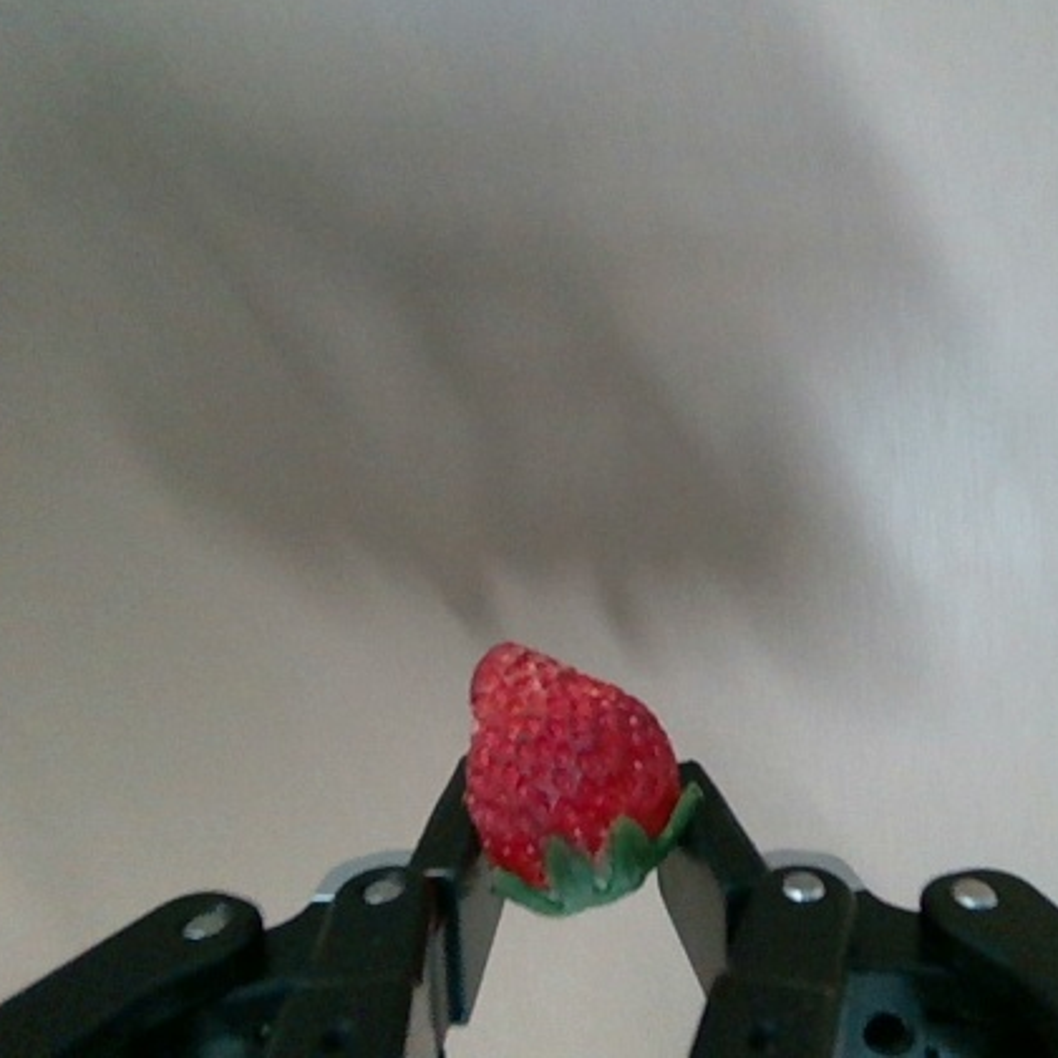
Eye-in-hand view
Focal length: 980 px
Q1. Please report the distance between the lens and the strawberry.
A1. About 131 millimetres from the camera.

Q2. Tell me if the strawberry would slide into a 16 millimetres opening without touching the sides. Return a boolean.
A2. false

